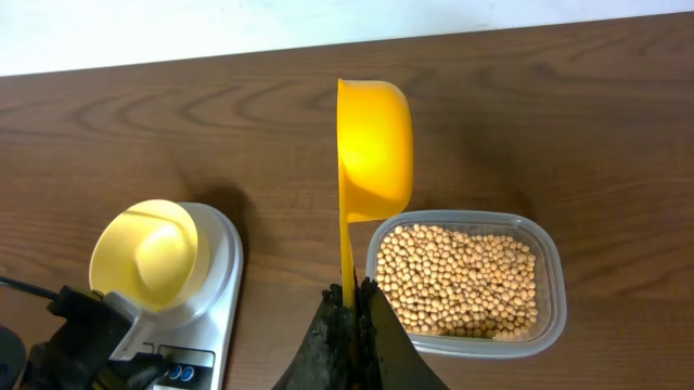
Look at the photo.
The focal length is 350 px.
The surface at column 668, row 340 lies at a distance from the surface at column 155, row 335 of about 500 mm.
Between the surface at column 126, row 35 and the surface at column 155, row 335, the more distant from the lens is the surface at column 126, row 35.
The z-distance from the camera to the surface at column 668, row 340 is 314 mm.
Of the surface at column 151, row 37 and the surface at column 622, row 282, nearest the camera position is the surface at column 622, row 282.
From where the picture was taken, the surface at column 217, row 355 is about 359 mm away.
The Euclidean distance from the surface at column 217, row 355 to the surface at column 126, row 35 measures 482 mm.
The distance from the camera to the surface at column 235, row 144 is 485 mm.
